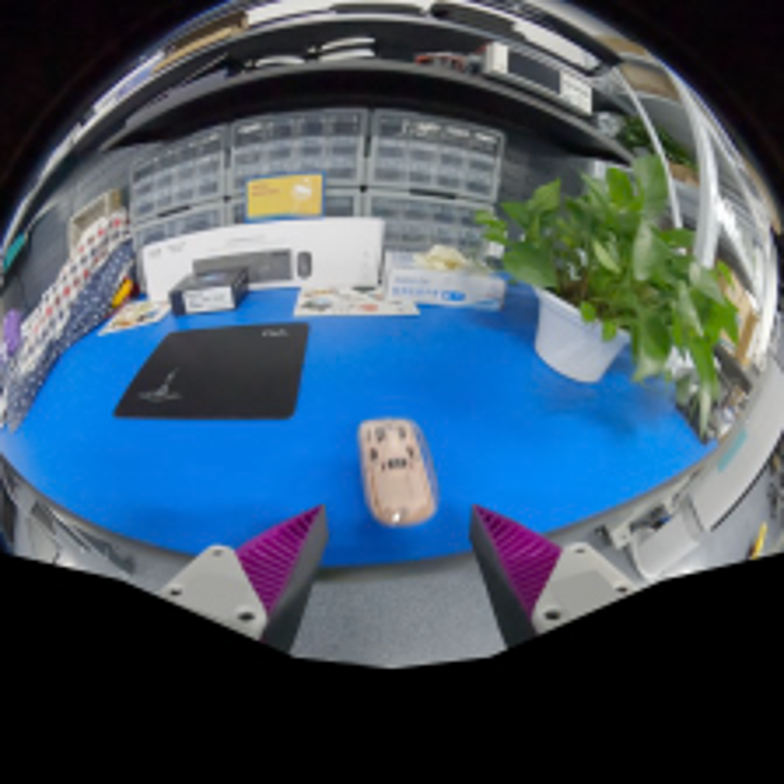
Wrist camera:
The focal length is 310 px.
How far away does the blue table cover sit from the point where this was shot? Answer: About 371 millimeters.
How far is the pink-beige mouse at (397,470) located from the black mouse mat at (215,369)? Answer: About 273 millimeters.
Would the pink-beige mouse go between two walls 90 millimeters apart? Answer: Yes.
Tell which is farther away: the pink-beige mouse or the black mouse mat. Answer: The black mouse mat.
